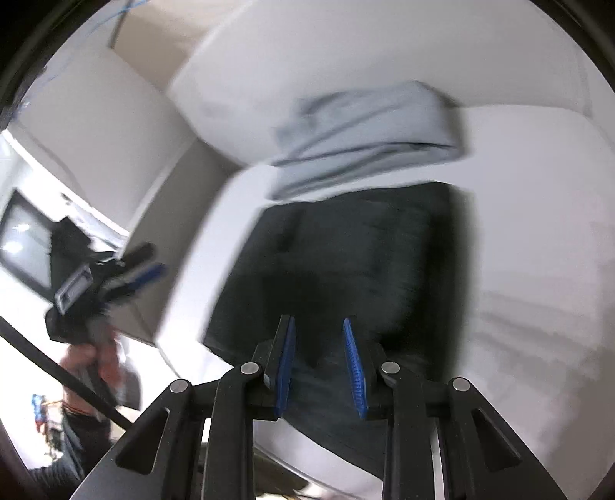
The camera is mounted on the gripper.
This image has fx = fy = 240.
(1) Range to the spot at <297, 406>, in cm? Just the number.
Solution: 20.3
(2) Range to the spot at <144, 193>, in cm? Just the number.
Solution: 65.0
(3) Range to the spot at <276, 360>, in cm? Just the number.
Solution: 8.1
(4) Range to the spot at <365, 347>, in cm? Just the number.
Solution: 8.8
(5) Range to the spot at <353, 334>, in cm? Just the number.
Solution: 9.8
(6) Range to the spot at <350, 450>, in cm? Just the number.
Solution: 15.9
